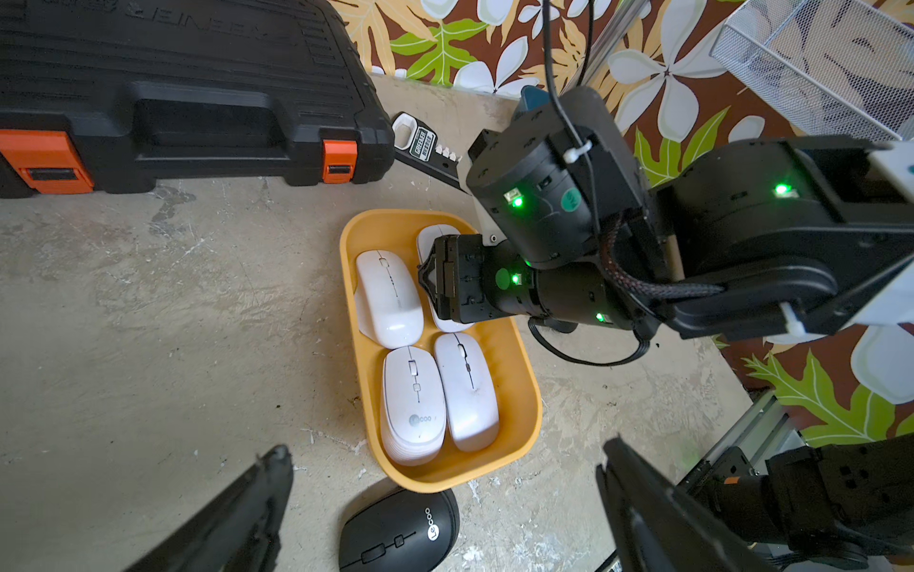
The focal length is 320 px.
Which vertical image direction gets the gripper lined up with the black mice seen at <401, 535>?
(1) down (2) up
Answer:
1
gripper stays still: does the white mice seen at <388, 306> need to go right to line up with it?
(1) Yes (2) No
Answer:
1
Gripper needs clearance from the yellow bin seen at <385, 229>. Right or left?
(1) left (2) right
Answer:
2
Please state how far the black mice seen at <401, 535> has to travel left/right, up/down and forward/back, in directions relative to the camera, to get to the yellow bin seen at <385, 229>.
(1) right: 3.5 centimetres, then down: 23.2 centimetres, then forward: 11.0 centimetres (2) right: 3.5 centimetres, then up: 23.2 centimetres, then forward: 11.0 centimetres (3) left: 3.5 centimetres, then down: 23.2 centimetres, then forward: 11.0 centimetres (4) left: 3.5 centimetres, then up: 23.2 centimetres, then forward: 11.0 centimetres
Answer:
4
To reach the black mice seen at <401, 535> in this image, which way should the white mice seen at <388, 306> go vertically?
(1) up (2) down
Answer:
2
